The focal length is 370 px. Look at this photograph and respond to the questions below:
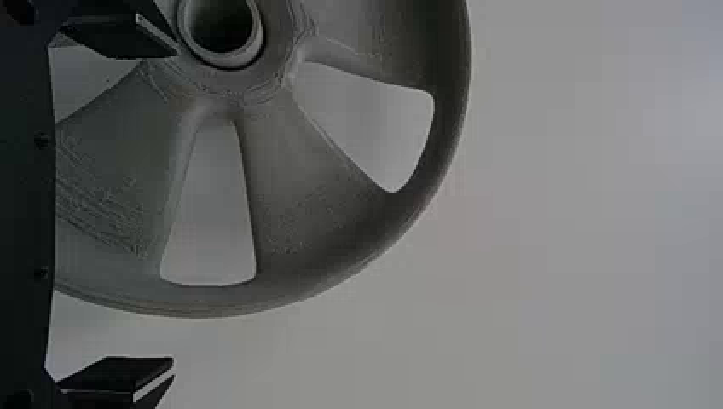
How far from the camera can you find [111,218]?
176mm

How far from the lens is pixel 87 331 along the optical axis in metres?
0.265

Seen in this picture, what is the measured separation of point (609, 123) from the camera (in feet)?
1.161

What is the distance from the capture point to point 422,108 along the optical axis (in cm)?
31.6

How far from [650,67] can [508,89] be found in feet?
0.531

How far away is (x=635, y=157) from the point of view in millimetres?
359

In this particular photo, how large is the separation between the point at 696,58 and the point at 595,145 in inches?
6.04

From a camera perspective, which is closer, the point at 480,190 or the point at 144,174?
the point at 144,174

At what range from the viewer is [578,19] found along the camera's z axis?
348 millimetres

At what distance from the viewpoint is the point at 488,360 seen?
327 mm

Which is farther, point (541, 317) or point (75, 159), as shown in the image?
point (541, 317)

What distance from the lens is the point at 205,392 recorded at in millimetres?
281

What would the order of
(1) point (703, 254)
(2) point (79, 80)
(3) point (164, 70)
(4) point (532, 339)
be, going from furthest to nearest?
(1) point (703, 254)
(4) point (532, 339)
(2) point (79, 80)
(3) point (164, 70)

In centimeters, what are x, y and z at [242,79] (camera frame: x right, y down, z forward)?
(-5.7, -6.2, 17.5)

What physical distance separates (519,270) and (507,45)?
205 millimetres

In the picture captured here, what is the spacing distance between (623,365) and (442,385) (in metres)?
0.188

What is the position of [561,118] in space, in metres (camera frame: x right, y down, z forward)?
(0.186, -0.084, 0.343)

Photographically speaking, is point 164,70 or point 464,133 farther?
point 464,133

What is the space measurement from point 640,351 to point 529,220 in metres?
0.179

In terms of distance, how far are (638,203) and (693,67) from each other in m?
0.156

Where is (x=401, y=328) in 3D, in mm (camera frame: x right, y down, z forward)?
(32, 102, 312)

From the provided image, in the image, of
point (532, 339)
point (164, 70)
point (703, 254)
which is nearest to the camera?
point (164, 70)

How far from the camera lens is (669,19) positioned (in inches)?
14.50
